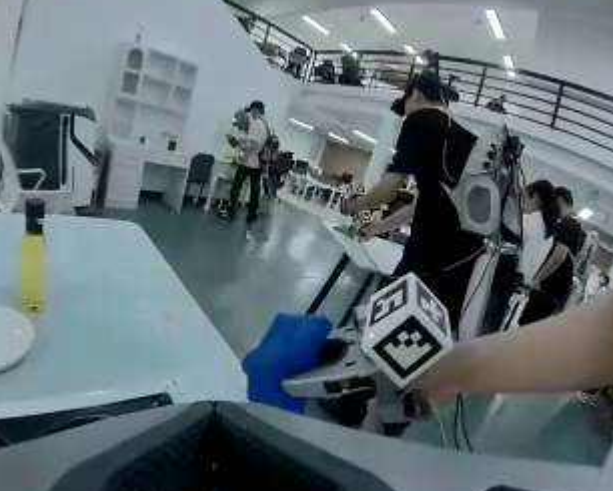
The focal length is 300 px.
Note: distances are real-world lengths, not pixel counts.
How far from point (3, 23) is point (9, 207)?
1.725m

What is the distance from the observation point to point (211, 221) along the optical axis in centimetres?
369.2

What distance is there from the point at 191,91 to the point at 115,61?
0.999 meters

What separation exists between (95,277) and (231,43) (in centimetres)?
418.0

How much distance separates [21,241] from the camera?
525mm

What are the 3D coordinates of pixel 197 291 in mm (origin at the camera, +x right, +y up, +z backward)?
(-813, -354, -2141)

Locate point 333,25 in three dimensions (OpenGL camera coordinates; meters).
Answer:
(0.998, 5.584, -6.973)

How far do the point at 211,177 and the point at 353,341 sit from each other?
3.756 m

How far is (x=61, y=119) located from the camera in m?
1.602

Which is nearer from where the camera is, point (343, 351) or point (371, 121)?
point (343, 351)

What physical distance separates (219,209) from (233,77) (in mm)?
1916

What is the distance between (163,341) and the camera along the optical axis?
47.0 cm

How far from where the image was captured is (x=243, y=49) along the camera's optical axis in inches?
148.15

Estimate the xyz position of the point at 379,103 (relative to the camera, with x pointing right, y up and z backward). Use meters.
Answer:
(1.395, 2.515, -5.313)

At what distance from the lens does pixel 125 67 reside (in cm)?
260.4

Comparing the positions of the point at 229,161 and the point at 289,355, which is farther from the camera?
the point at 229,161

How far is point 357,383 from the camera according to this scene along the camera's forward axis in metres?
0.338

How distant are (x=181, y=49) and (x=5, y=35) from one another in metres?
2.095

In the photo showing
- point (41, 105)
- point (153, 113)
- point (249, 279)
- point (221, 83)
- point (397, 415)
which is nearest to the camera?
point (397, 415)

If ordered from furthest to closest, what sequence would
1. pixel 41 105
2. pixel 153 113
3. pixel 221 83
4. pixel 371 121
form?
pixel 371 121 → pixel 221 83 → pixel 153 113 → pixel 41 105

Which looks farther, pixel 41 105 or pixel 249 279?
pixel 249 279

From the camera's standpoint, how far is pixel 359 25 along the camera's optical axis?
6.901 meters

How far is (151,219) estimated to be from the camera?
9.853 ft
